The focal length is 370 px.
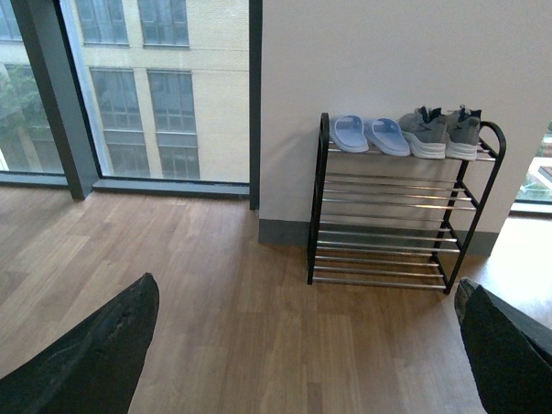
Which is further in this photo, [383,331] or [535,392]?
[383,331]

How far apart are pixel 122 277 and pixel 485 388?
4.289ft

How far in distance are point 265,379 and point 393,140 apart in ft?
2.364

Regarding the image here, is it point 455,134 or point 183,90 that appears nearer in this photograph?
point 455,134

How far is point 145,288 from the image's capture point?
0.091m

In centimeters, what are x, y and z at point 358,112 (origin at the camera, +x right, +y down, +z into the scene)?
(25.4, -29.2, 113.4)

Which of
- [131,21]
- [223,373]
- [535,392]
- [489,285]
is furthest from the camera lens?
[131,21]

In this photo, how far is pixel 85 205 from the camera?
5.404ft

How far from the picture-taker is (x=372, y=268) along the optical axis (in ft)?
4.114

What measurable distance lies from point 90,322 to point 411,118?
3.606 feet

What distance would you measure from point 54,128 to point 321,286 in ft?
4.545

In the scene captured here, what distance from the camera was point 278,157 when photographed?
4.071 ft

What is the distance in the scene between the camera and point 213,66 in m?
1.529

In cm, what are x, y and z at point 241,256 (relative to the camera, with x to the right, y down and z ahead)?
(-12.5, 17.9, 130.8)

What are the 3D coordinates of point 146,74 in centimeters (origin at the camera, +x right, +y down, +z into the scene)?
(-56.4, -57.3, 157.4)

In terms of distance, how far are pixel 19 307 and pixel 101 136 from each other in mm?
890

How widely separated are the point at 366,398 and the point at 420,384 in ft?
0.477

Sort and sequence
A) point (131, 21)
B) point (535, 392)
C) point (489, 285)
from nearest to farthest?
1. point (535, 392)
2. point (489, 285)
3. point (131, 21)

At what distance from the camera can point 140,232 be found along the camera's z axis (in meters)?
1.463

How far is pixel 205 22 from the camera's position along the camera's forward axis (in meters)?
1.450

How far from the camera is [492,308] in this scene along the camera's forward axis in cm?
8.5

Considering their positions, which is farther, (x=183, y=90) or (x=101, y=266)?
(x=183, y=90)

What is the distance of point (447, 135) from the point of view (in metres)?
0.986
